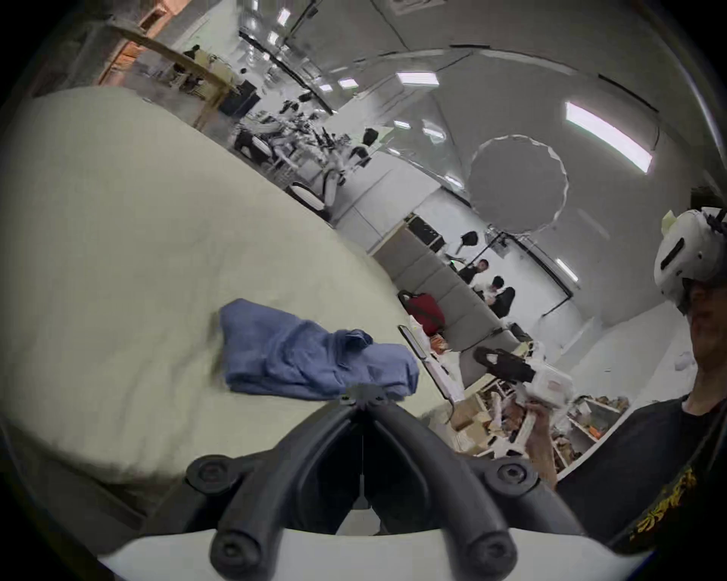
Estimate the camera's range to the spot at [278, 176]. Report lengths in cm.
Roughly 301 cm

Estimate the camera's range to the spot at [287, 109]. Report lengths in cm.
Roughly 247 cm

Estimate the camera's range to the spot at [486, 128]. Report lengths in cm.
Roughly 443 cm

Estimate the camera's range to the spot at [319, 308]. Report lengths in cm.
Roughly 45 cm

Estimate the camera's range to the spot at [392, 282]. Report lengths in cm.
Roughly 142 cm

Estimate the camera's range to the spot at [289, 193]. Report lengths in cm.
Roughly 239 cm

